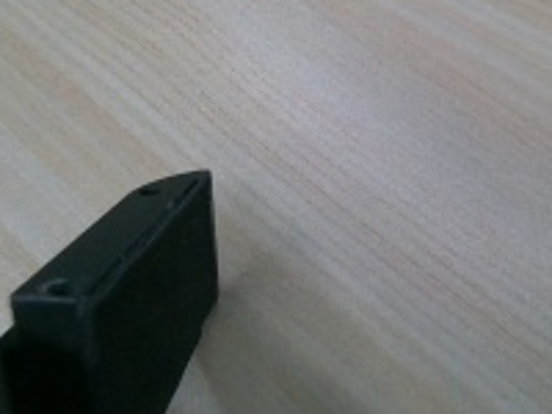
Looking at this photo, what's the depth of the spot at (448, 360)?
=> 10.1 centimeters.
Hey, which is nearer the camera, the spot at (288, 258) or the spot at (191, 244)?
=> The spot at (191, 244).
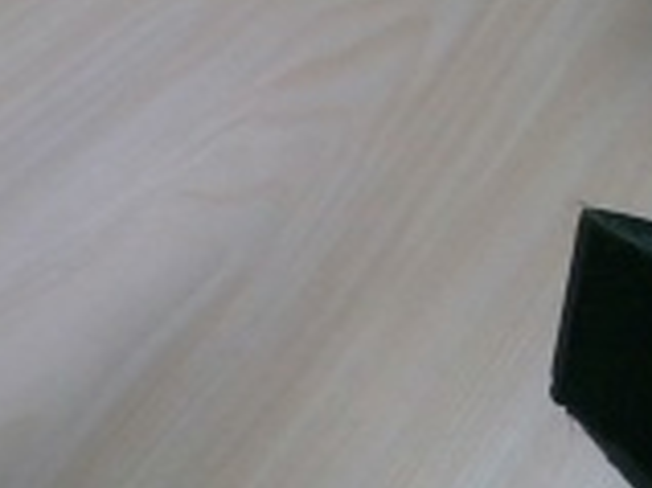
Looking at this photo, what's the depth of the spot at (157, 116)?
=> 27.7 centimeters.
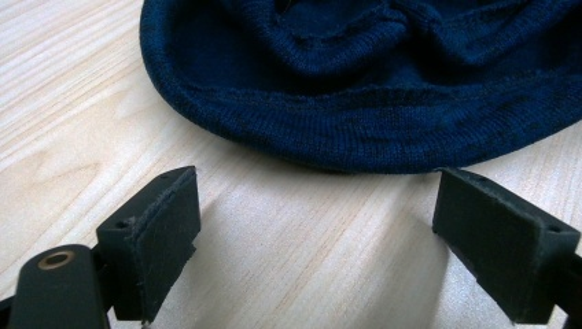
Looking at this photo, what's the depth of the spot at (172, 140)?
=> 12.6 centimeters.
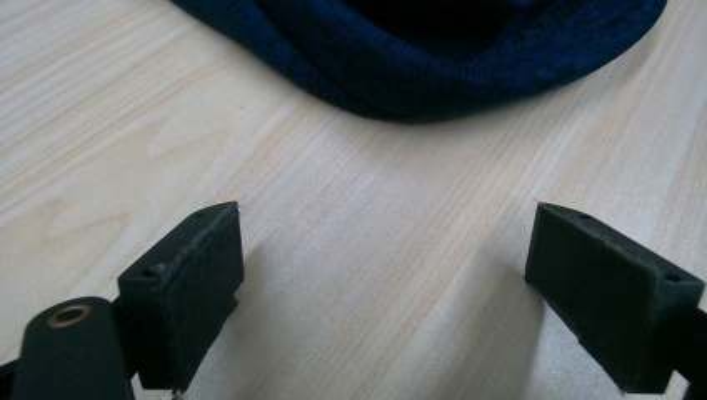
Looking at this photo, what's the depth of the spot at (556, 370)?
=> 9.8 centimeters.
